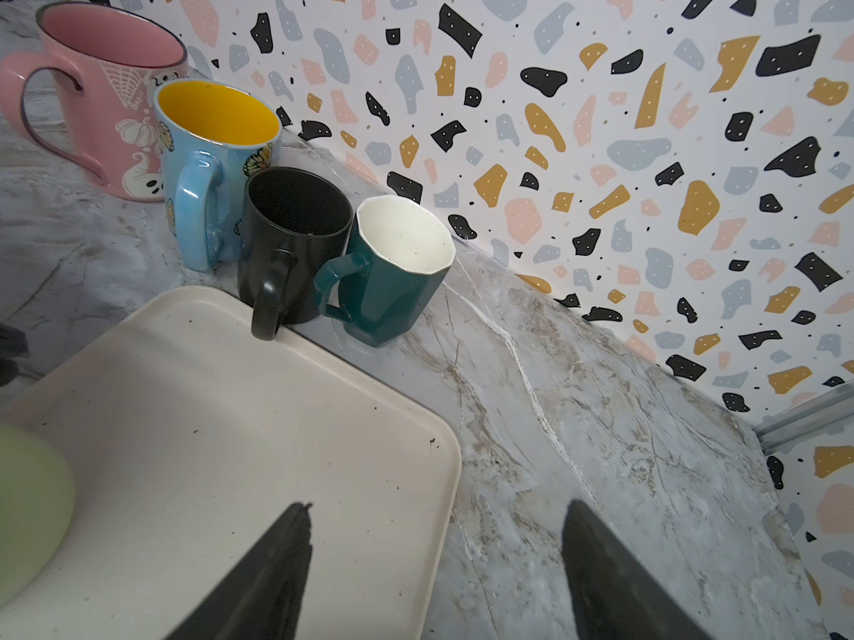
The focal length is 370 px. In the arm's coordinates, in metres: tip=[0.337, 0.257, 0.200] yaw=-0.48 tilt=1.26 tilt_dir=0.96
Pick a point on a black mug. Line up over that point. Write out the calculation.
Black mug: at (300, 219)
Where the gripper would land: (320, 616)
Gap right in the picture ≈ -0.080 m
Gap up in the picture ≈ 0.256 m
Picture right, in the arm's axes = (cos(yaw), sin(yaw)) = (cos(-0.48), sin(-0.48)) = (0.887, -0.462)
Picture up, in the arm's axes = (-sin(yaw), cos(yaw)) = (0.462, 0.887)
Move = gap right * picture right + gap up * picture up = -0.080 * (0.887, -0.462) + 0.256 * (0.462, 0.887) = (0.047, 0.264) m
New position = tip + move = (0.337, 0.257) + (0.047, 0.264) = (0.384, 0.521) m
Length of the move = sqrt(0.047^2 + 0.264^2) = 0.268 m
Lined up to begin with (within 0.02 m)? 0.268 >= 0.02, so no
